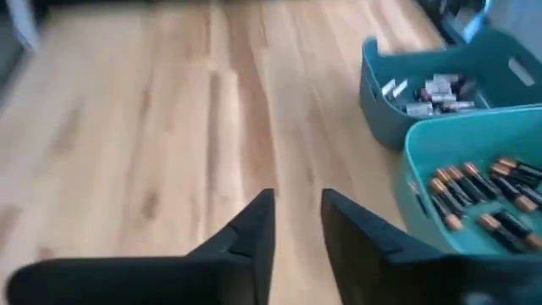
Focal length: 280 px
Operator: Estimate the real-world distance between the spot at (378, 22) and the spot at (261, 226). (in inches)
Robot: 21.1 inches.
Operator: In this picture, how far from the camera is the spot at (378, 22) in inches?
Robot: 19.7 inches.
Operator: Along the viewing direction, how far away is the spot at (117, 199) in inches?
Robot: 12.6 inches.
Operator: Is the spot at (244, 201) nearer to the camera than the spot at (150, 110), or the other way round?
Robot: The spot at (244, 201).
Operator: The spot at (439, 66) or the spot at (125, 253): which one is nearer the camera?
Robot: The spot at (125, 253).
